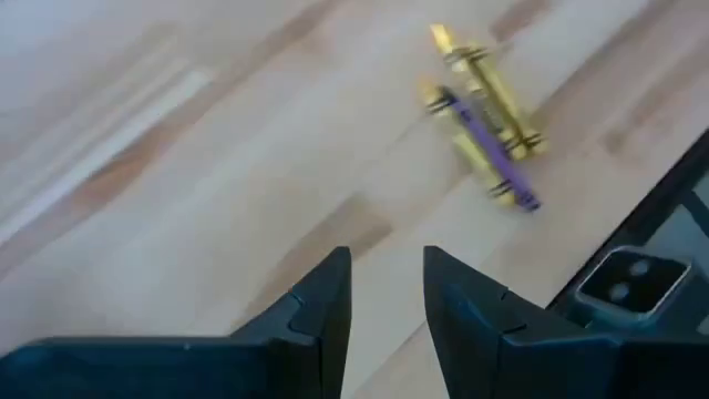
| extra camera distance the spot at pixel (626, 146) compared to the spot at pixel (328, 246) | 3.7 cm |
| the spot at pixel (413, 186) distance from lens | 20.9 cm |
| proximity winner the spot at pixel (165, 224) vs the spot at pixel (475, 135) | The spot at pixel (165, 224) |
